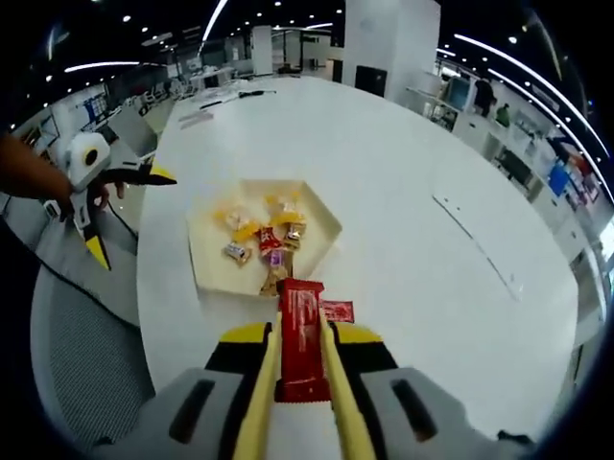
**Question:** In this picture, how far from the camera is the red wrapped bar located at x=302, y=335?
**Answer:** ~0.122 meters.

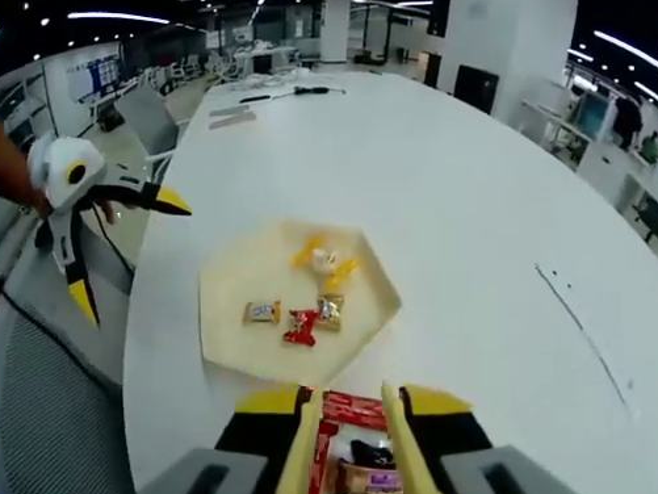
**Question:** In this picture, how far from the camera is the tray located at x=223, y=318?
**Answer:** ~0.277 meters.

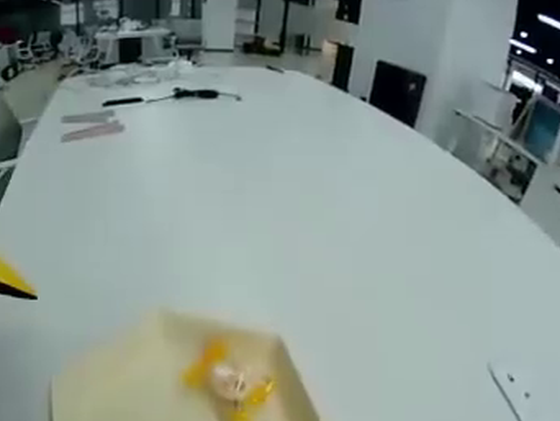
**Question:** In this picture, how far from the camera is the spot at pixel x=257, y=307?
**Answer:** ~0.352 meters.

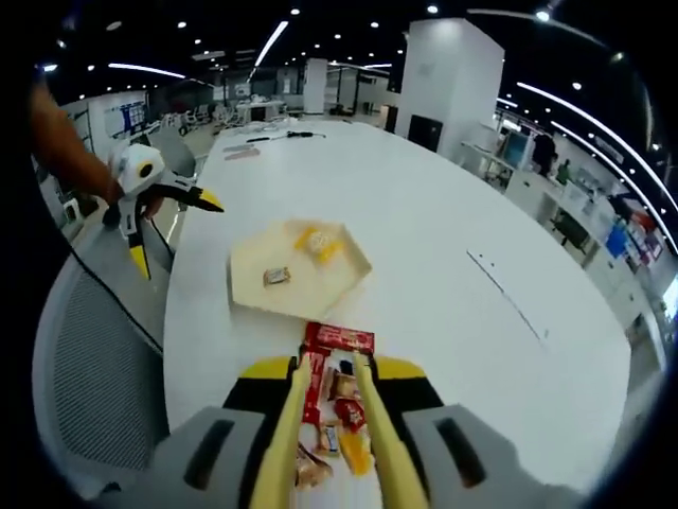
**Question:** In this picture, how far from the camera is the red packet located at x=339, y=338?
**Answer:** ~0.256 meters.

